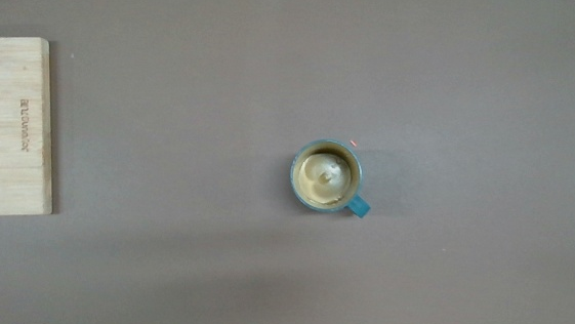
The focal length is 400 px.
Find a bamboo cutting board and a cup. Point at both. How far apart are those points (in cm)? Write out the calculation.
Bamboo cutting board: pixel (26, 193), depth ≈ 53.1 cm
Cup: pixel (326, 170), depth ≈ 55.0 cm
Gap across the image ≈ 40.7 cm
Depth gap = 55.0 - 53.1 = 1.9 cm
Distance = √(gap across the image² + depth gap²) = √(40.7² + 1.9²) = 40.7 cm
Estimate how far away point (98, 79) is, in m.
0.546
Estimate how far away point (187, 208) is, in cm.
54.7
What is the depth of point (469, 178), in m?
0.552
